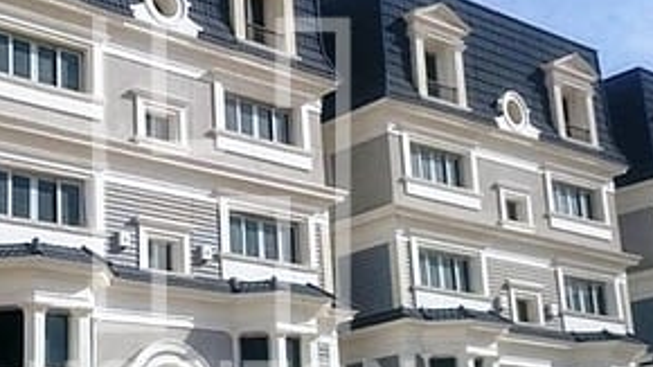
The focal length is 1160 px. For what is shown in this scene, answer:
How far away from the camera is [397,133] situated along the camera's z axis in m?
34.5

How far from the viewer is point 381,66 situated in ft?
114

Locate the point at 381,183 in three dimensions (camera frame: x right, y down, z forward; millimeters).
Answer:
(1588, 7, 34066)

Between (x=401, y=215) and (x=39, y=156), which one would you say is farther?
(x=401, y=215)

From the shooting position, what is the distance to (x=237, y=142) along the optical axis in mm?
29092

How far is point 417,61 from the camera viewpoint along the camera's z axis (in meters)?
35.7

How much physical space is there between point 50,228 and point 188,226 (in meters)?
3.80

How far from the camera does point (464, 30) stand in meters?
37.4

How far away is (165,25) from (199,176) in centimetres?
381

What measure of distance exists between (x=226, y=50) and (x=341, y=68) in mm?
6873

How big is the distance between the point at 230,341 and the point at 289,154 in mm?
5704

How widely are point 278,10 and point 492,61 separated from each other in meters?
9.78

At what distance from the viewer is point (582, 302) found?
128 ft

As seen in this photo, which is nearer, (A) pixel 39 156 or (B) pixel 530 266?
(A) pixel 39 156

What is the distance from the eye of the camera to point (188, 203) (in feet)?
90.3

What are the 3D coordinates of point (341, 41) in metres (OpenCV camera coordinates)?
(0.42, -4.36, 36.02)

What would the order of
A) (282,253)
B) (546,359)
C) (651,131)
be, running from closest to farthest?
(282,253)
(546,359)
(651,131)

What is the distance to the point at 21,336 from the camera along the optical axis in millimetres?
22741

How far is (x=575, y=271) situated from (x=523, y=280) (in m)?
2.74

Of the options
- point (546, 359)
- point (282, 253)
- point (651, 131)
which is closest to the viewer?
point (282, 253)

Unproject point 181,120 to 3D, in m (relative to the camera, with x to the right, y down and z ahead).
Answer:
(-3.53, -1.54, 28.01)

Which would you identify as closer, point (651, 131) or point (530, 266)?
point (530, 266)

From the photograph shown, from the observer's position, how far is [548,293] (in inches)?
1481
